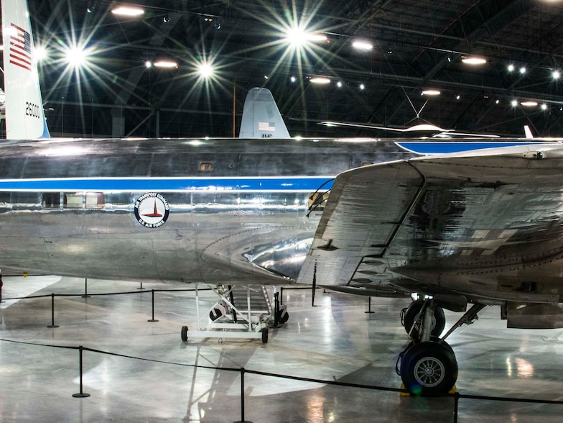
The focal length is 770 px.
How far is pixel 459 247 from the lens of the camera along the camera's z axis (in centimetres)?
959

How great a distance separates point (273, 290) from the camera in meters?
19.8

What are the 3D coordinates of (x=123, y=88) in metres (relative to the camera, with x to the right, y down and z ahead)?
(-9.46, -7.47, 48.05)

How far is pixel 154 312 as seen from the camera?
63.1ft

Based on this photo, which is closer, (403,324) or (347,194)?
(347,194)

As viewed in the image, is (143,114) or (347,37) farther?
(143,114)

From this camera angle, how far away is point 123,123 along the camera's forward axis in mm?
48280

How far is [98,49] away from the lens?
39775 millimetres

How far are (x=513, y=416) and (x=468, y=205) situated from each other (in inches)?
136

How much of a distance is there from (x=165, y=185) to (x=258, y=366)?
3.47 m

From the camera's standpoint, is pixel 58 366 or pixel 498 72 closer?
pixel 58 366

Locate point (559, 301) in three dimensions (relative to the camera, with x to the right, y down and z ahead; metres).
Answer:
(3.87, 1.25, 10.31)

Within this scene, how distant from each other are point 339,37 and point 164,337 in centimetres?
2816

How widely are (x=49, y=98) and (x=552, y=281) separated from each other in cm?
4031

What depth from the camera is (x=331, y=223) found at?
28.7ft

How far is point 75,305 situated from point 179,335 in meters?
6.65

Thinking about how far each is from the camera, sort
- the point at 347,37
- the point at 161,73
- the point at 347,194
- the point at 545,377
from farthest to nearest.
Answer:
the point at 161,73 > the point at 347,37 > the point at 545,377 > the point at 347,194

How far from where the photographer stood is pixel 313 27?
3912cm

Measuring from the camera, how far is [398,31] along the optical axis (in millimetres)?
40985

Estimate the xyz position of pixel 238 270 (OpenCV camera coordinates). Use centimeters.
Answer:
(-65, 93, 1224)

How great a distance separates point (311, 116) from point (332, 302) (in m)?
31.6

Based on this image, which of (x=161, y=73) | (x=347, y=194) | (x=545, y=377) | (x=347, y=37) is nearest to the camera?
(x=347, y=194)

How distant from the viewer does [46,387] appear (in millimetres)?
12089
